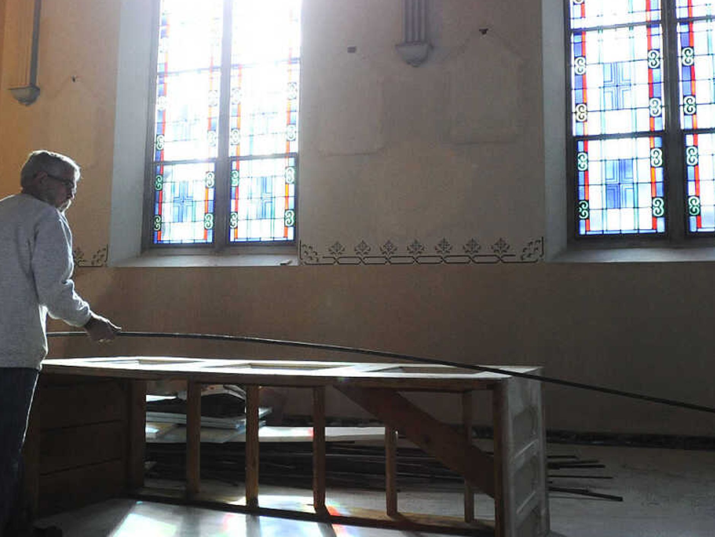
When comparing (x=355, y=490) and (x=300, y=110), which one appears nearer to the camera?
(x=355, y=490)

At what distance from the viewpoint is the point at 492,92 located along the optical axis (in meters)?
6.44

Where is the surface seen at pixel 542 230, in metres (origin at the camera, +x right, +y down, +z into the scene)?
(1.32, -0.28, 6.26)

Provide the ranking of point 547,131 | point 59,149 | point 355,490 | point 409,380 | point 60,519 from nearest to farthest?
point 409,380 → point 60,519 → point 355,490 → point 547,131 → point 59,149

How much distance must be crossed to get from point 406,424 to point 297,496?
48.2 inches

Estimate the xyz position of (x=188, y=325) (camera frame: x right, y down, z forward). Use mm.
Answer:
(-1392, 466, 7025)

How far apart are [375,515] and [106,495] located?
1.32 meters

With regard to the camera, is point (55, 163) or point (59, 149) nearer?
point (55, 163)

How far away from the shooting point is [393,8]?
22.0 feet

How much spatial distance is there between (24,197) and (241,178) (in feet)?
14.2

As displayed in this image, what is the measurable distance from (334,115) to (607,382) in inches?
112

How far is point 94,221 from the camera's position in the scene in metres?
7.37

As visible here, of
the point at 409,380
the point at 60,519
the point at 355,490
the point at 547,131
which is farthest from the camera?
the point at 547,131

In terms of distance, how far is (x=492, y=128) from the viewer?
253 inches

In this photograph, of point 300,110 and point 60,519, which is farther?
point 300,110

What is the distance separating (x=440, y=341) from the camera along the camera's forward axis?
21.0 feet

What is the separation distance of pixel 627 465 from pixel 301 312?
266 cm

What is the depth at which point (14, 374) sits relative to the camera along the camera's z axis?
2.92 metres

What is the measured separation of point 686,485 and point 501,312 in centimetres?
203

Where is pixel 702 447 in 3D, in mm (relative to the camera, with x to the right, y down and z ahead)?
(2259, 1167, 5859)

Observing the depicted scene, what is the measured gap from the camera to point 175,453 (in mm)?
4900

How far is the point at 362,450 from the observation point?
496 cm

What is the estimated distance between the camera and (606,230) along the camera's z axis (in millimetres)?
6516
